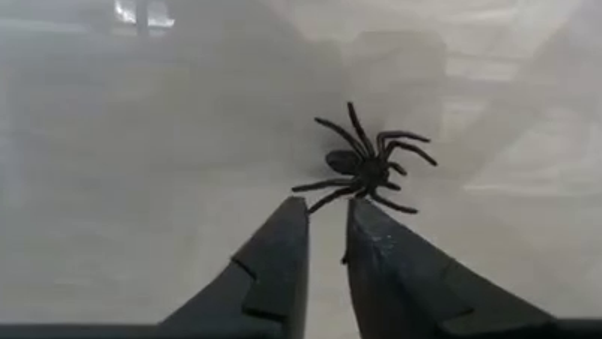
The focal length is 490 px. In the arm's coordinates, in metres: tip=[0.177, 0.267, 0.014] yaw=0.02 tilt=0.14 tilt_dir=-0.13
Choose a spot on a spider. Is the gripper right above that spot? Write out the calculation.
Spider: at (361, 165)
Spot straight below the gripper: (322, 193)
Gap right in the image ≈ 0.010 m
Gap up in the image ≈ 0.007 m
Image right, in the arm's axes = (cos(yaw), sin(yaw)) = (cos(0.02), sin(0.02)) = (1.000, 0.020)
Image up, in the arm's axes = (-sin(yaw), cos(yaw)) = (-0.020, 1.000)
Move = gap right × image right + gap up × image up = 0.010 × (1.000, 0.020) + 0.007 × (-0.020, 1.000) = (0.010, 0.007) m
Goal = tip + move = (0.177, 0.267) + (0.010, 0.007) = (0.187, 0.274) m
Length of the move = √(0.010² + 0.007²) = 0.012 m
Lined up (within 0.02 m)? 0.012 < 0.02, so yes
